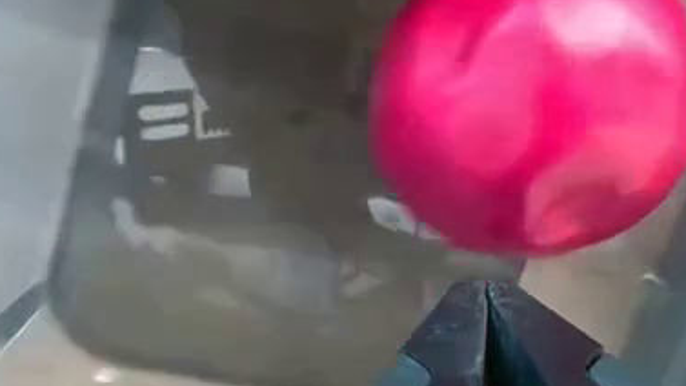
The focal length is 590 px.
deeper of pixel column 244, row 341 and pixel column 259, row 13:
pixel column 244, row 341
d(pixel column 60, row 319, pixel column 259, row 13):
0.094 m
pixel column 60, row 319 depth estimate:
0.164 m
